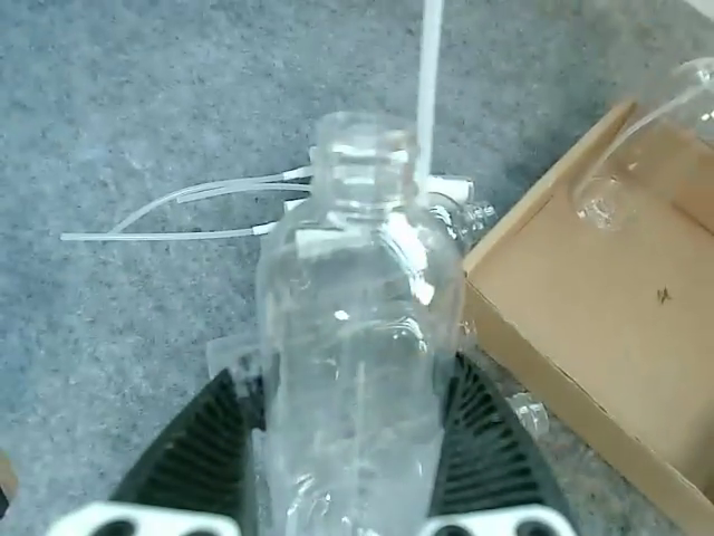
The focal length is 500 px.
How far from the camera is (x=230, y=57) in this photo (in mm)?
298

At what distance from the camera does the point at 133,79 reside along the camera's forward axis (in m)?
0.283

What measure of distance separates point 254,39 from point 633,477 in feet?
1.001

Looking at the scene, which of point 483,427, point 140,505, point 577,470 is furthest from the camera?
point 577,470

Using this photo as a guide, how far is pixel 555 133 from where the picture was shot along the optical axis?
30.2 centimetres

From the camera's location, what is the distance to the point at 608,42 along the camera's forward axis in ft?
1.119

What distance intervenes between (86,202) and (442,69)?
215 millimetres

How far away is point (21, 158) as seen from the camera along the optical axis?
0.834ft

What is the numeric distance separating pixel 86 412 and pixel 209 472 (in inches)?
5.94

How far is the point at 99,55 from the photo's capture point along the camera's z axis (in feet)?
0.945

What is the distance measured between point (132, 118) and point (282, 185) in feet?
0.296

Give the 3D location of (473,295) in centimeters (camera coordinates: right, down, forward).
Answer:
(4.4, 1.1, 21.1)

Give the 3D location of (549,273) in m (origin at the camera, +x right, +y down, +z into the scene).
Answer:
(0.093, 0.002, 0.260)

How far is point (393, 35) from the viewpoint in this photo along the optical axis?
1.052 feet

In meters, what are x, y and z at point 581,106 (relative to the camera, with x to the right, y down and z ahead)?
(0.131, -0.100, 0.313)

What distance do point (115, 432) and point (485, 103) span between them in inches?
10.27

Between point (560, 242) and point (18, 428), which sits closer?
point (18, 428)

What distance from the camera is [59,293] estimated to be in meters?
0.228

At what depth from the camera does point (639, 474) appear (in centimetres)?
20.9

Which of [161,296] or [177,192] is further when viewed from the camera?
[177,192]

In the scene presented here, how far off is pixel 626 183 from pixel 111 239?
0.892 ft

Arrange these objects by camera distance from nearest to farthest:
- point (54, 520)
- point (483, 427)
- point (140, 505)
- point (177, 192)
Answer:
point (140, 505) < point (483, 427) < point (54, 520) < point (177, 192)

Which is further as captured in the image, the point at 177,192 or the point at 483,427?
the point at 177,192
